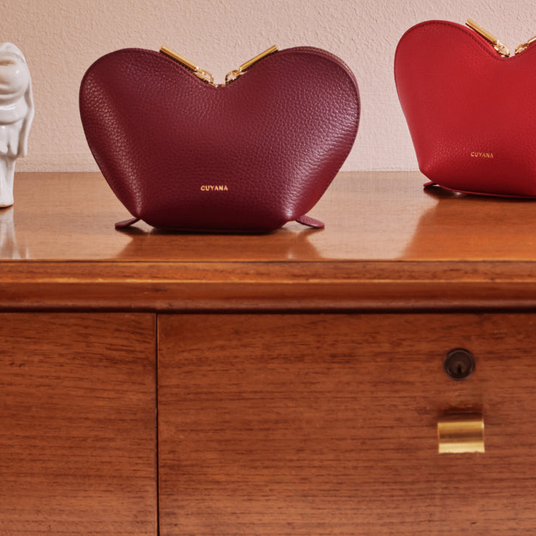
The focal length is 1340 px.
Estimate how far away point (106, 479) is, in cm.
77.6
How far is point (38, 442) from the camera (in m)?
0.776
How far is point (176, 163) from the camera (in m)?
0.848
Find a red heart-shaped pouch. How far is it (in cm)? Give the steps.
Position in the image: (218, 136)
Opposite edges: (87, 136), (353, 136)
Size in the image = 353 - 87 = 266 px
Physical size ≈ 17.0 cm
Distance = focal length · physical size / size in the image = 1340 · 17.0 / 266 = 85.6 cm
